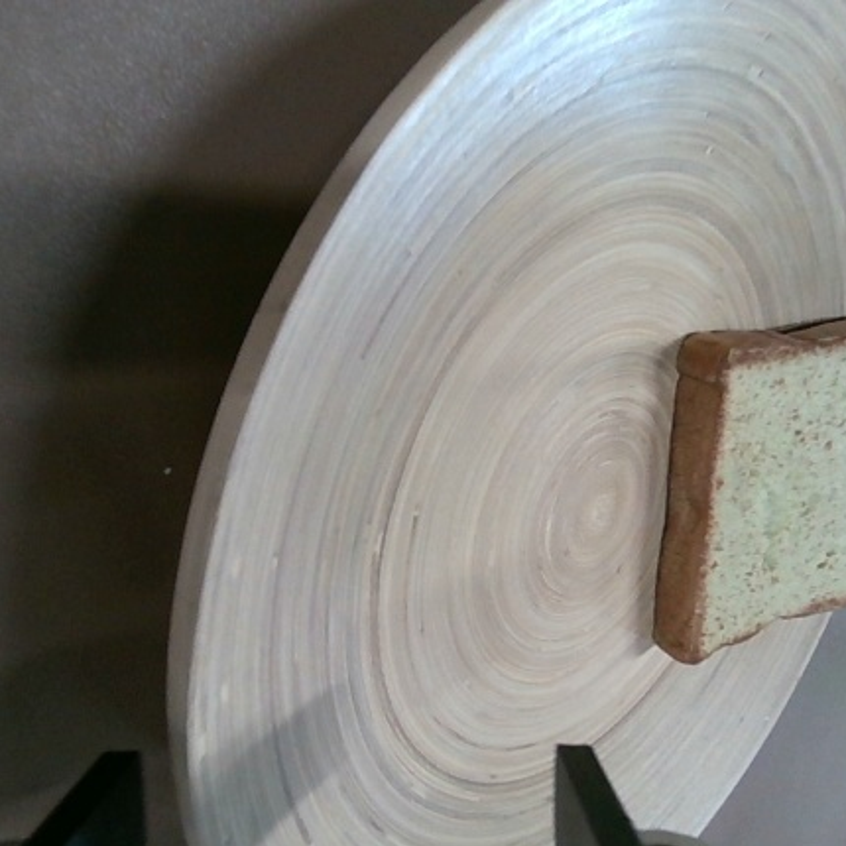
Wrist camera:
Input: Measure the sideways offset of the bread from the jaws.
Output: 156 millimetres right
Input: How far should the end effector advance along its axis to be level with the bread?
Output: 100 millimetres
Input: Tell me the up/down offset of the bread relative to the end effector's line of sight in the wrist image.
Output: 67 millimetres up
